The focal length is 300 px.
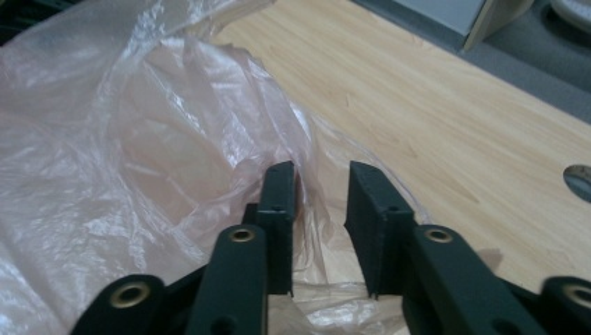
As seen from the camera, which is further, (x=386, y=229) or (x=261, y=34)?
(x=261, y=34)

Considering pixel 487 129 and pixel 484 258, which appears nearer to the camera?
pixel 484 258

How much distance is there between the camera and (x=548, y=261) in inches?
9.95

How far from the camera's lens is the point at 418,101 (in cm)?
36.5

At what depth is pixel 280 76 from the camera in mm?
392

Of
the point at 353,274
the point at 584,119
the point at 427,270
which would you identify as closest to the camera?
the point at 427,270

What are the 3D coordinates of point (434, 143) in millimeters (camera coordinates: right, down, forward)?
(152, -27, 327)

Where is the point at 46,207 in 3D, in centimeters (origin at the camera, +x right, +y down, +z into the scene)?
(-20.2, 3.2, 24.4)

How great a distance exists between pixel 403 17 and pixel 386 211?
1.703m

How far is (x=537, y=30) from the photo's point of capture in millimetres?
1480

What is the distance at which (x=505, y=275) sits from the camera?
0.246 metres

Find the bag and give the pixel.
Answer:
[140,140]

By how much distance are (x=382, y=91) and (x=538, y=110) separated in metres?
0.183

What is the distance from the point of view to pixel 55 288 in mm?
214

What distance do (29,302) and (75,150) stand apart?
126 mm

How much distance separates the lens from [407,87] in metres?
0.380

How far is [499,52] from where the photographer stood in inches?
54.52

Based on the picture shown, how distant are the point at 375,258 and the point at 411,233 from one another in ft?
0.042
